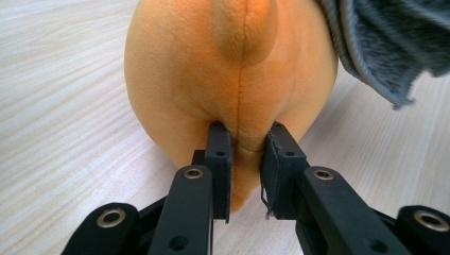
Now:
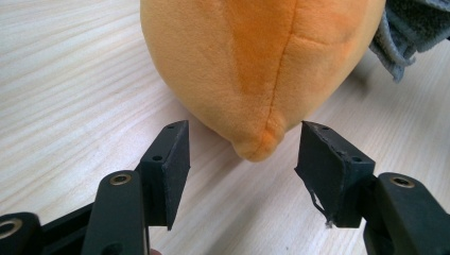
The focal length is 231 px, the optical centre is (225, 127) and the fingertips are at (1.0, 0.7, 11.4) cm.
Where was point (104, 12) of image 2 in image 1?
[101, 54]
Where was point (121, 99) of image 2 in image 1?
[120, 137]
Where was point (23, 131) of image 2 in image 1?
[34, 174]
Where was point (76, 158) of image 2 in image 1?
[82, 197]
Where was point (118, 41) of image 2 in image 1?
[115, 82]
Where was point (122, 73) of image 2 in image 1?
[120, 113]
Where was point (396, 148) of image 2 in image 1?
[368, 179]
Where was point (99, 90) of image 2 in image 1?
[100, 131]
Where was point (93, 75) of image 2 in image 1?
[95, 117]
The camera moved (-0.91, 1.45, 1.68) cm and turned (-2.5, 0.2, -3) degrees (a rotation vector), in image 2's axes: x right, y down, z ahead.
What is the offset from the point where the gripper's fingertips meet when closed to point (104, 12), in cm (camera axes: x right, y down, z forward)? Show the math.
Same point in image 1: (101, 54)
Lens distortion: small
With the camera's turn undone = (101, 54) rotated by (2.5, -0.2, 3) degrees = (102, 36)
Disparity in y = 36 - 12 = 24 px
Pixels from centre = 36 - 127 = -91 px
Depth = (focal length · move down - pixels from centre · move ahead) / disparity = (231 · 1.45 - (-91) · 1.68) / 24 = (334.95 - (-152.88)) / 24 = 487.83 / 24 = 20.3 cm
Right of the camera = (x - centre x) · depth / focal length = (104 - 225) · 20.3 / 231 = -10.6 cm
Down from the camera = (y - centre y) · depth / focal length = (12 - 127) · 20.3 / 231 = -10.1 cm
From the fingertips = (right, down, depth) - fingertips = (-10.6, -10.1, 20.3) - (1.0, 0.7, 11.4) = (-11.6, -10.8, 8.9) cm
Between the fingers? no
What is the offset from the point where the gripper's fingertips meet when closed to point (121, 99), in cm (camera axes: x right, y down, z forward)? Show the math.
Same point in image 1: (120, 137)
Lens distortion: small
With the camera's turn undone = (120, 137) rotated by (2.5, -0.2, 3) degrees = (119, 121)
Disparity in y = 121 - 99 = 22 px
Pixels from centre = 121 - 127 = -6 px
Depth = (focal length · move down - pixels from centre · move ahead) / disparity = (231 · 1.45 - (-6) · 1.68) / 22 = (334.95 - (-10.08)) / 22 = 345.03 / 22 = 15.7 cm
Right of the camera = (x - centre x) · depth / focal length = (121 - 225) · 15.7 / 231 = -7.1 cm
Down from the camera = (y - centre y) · depth / focal length = (99 - 127) · 15.7 / 231 = -1.9 cm
From the fingertips = (right, down, depth) - fingertips = (-7.1, -1.9, 15.7) - (1.0, 0.7, 11.4) = (-8.1, -2.6, 4.3) cm
Between the fingers? no
